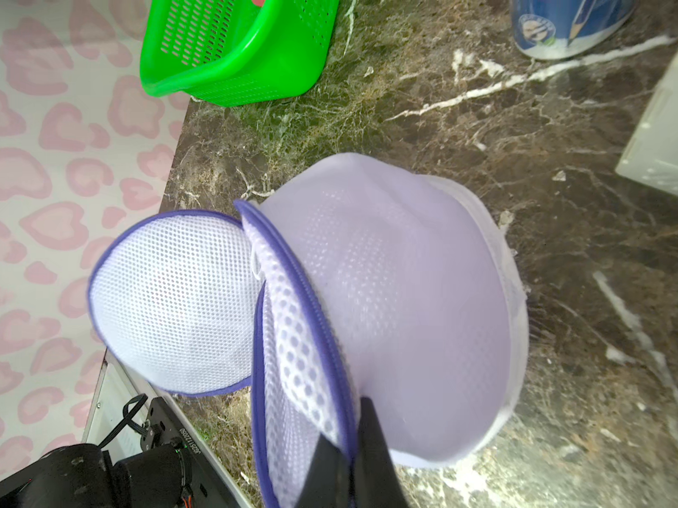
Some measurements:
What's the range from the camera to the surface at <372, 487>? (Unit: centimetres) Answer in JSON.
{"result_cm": 6.1}
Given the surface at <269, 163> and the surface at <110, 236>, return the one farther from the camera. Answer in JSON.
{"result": "surface at <110, 236>"}
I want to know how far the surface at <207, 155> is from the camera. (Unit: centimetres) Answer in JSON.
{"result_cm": 43.3}
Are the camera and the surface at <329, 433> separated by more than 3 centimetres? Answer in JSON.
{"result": true}
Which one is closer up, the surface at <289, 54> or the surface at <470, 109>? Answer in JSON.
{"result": "surface at <470, 109>"}
